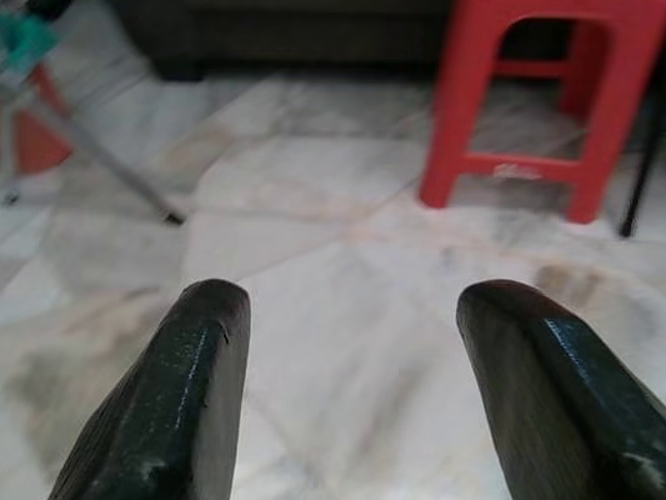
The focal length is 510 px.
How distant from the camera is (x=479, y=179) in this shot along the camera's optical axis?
3.403 ft

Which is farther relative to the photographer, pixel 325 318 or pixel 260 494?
pixel 325 318

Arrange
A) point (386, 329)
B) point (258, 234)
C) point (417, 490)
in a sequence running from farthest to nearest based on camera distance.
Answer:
1. point (258, 234)
2. point (386, 329)
3. point (417, 490)

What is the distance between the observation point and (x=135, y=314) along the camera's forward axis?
89.9cm

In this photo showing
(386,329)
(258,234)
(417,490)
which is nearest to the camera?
(417,490)

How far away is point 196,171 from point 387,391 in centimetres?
63.4

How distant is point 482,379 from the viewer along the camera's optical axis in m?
0.09

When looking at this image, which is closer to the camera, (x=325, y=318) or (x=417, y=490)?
(x=417, y=490)

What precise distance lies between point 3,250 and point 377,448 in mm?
829

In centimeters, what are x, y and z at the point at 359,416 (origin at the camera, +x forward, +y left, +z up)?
(76.3, -4.1, -25.1)

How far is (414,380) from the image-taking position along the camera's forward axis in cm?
79.3

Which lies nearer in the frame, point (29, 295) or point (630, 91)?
point (630, 91)

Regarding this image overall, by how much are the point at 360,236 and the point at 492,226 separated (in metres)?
0.25

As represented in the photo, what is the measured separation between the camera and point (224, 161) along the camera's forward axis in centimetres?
112.6

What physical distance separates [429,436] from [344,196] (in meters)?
0.49

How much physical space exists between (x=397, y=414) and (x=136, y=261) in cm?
55.9

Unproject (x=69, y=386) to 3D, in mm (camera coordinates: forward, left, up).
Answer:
(830, 432, -225)

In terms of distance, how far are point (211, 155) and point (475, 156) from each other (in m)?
0.57

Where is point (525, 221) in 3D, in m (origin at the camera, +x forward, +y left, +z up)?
(0.966, -0.361, 0.051)

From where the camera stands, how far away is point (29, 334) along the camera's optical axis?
89.4cm

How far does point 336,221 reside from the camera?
994 mm

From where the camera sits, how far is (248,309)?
10.0cm

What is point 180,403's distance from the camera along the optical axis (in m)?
0.06
